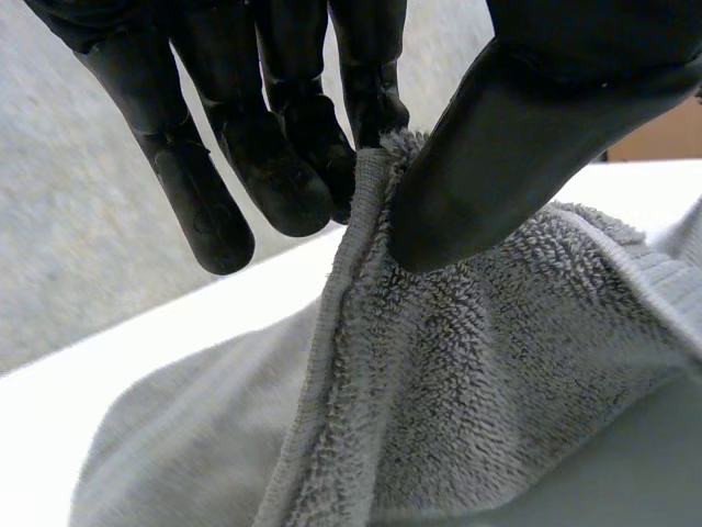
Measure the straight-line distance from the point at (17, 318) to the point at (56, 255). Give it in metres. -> 0.096 metres.
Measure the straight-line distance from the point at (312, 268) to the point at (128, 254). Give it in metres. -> 0.270 metres.
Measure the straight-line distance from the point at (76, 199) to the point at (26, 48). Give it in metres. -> 0.189 metres.
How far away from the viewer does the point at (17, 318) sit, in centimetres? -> 56.7 centimetres.
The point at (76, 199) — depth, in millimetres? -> 585 millimetres.
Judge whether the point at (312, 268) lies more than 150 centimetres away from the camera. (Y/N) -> N.
